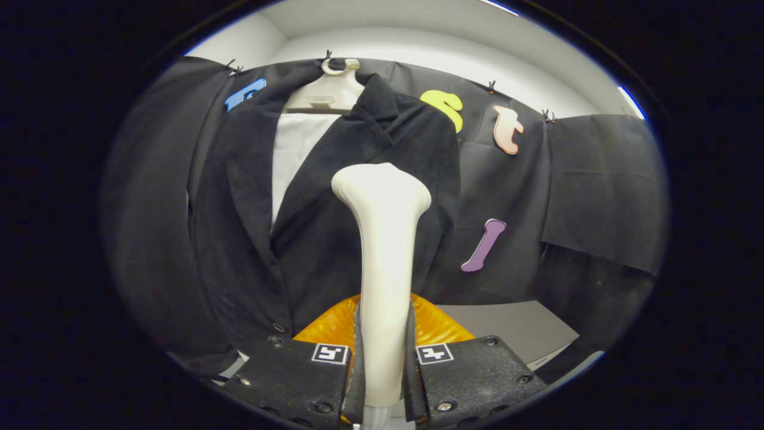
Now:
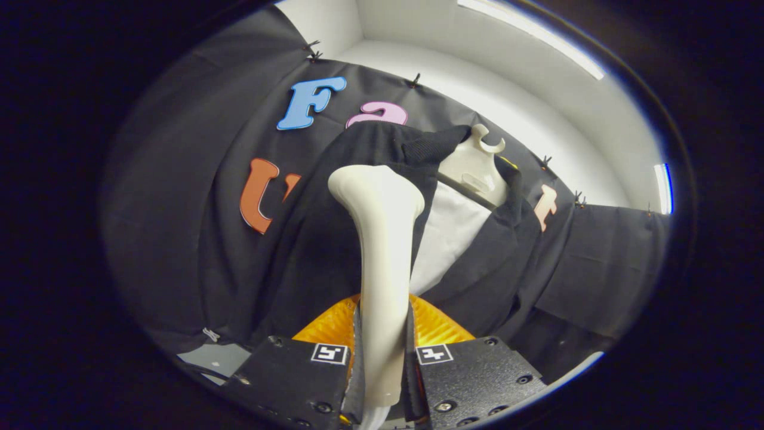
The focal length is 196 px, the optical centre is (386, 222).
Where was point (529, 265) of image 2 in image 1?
[443, 161]
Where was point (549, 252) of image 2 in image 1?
[535, 177]
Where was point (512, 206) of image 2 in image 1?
[369, 102]
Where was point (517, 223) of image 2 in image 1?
[383, 114]
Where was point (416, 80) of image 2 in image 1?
[329, 55]
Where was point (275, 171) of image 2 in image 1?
hidden
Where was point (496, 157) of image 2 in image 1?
[356, 74]
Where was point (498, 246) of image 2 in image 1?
[354, 142]
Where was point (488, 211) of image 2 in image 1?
[340, 116]
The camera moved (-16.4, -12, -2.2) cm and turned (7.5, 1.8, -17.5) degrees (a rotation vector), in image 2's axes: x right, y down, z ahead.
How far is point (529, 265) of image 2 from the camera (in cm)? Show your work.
Match in image 1: (443, 161)
Lens distortion: too large to triangulate
Depth by eye: about 26.7 cm
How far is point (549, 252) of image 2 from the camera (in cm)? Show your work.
Match in image 1: (535, 177)
Lens distortion: too large to triangulate
Depth by eye: about 79.0 cm
